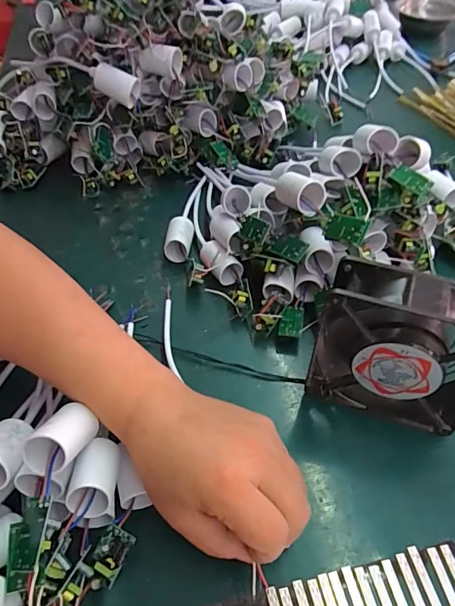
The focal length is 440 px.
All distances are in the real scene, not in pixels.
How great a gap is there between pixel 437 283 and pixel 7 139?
0.55 meters

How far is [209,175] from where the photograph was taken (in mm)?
585

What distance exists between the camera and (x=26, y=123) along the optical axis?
0.60m

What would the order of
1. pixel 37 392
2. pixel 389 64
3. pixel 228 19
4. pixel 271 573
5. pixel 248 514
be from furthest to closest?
pixel 389 64, pixel 228 19, pixel 37 392, pixel 271 573, pixel 248 514

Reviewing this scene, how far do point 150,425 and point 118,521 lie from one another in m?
0.08

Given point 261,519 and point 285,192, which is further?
point 285,192

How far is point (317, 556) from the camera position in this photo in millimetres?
270

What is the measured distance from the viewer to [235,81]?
0.58 meters

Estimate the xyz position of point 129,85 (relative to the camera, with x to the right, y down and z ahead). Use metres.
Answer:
(-0.107, -0.231, 0.530)

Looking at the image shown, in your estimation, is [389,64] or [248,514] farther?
[389,64]

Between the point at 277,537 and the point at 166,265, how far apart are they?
323mm

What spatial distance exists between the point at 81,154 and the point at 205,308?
0.937 feet

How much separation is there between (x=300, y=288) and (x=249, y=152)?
0.864ft

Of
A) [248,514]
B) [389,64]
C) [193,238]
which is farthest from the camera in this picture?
[389,64]

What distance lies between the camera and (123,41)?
0.53 metres

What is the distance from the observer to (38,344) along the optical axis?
0.28 m

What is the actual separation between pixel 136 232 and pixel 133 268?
0.195 feet

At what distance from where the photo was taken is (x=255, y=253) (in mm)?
432

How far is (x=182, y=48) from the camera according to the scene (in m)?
0.57

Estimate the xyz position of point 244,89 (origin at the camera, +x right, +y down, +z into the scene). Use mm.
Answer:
(22, -252, 586)

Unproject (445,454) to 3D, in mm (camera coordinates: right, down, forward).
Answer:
(168, 120, 322)

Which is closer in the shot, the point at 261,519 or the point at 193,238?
the point at 261,519

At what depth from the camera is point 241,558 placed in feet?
0.81
